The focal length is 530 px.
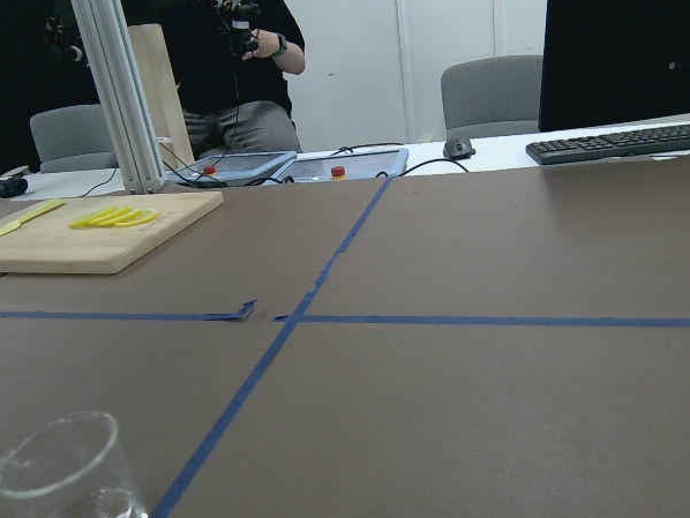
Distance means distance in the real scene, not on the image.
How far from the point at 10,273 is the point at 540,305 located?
58.0 centimetres

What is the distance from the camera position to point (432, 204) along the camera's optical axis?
64.6 cm

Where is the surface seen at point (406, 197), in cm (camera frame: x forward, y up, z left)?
(68.2, 7.8, -7.9)

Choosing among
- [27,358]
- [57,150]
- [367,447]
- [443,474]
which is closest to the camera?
[443,474]

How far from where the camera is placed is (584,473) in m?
0.256

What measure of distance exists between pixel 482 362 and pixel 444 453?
3.30 inches

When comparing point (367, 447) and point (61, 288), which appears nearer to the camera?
point (367, 447)

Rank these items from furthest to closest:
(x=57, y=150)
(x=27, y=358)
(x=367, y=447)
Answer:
(x=57, y=150) → (x=27, y=358) → (x=367, y=447)

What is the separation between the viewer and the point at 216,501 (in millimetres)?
272

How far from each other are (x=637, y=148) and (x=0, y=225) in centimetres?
113.1

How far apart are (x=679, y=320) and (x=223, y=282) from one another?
38.2 centimetres

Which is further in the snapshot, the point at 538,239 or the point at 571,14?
the point at 571,14

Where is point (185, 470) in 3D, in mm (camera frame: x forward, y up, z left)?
(296, -116, 88)

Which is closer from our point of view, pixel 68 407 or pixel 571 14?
pixel 68 407

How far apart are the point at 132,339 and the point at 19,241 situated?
0.346 metres

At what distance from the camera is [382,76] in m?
2.586

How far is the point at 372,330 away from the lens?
0.401 metres

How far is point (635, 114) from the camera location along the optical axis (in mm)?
752

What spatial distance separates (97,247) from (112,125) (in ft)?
0.971

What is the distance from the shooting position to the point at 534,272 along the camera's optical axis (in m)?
0.448

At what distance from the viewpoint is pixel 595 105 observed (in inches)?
29.18

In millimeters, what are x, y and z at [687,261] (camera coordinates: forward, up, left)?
(431, -2, -279)

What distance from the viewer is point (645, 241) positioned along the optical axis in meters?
0.474
